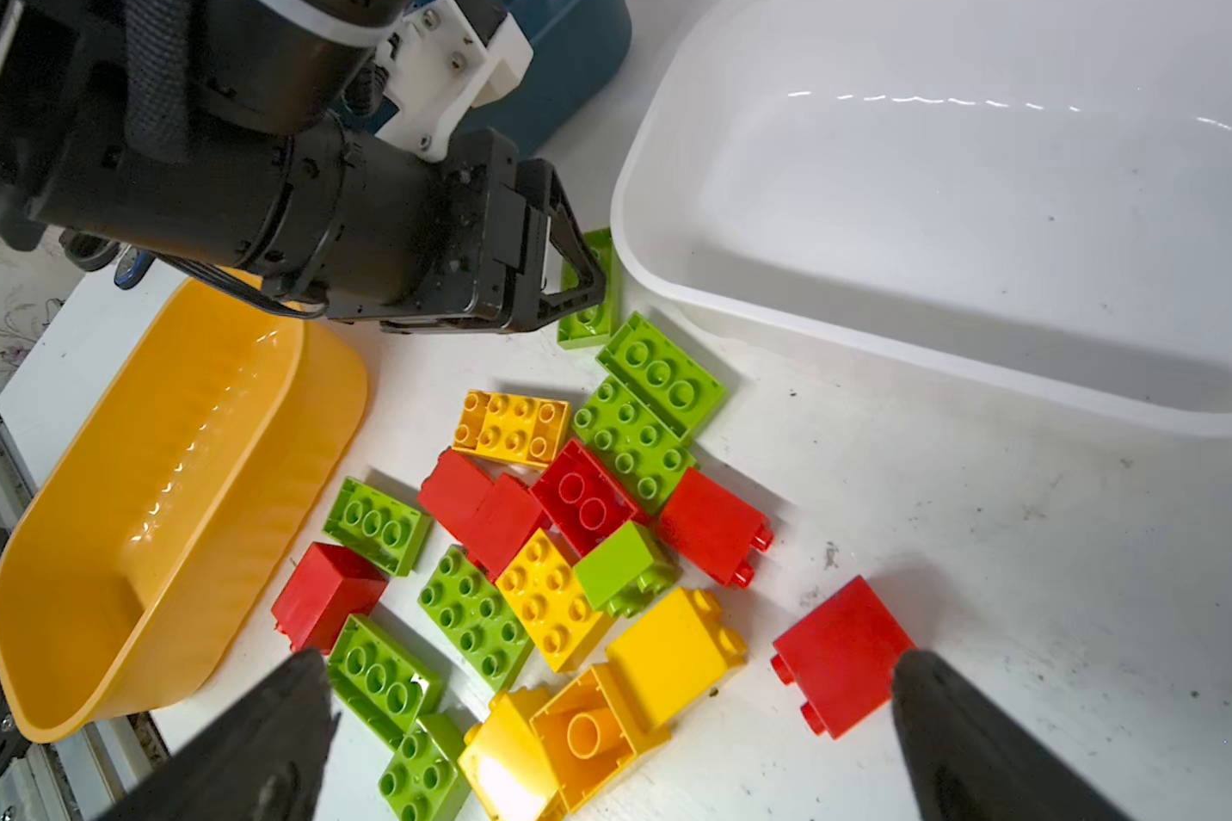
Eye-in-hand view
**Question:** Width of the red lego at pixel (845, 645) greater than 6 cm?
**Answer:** no

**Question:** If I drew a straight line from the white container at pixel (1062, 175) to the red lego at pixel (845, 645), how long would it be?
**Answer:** about 20.6 cm

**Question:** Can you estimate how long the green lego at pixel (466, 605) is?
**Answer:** about 6.5 cm

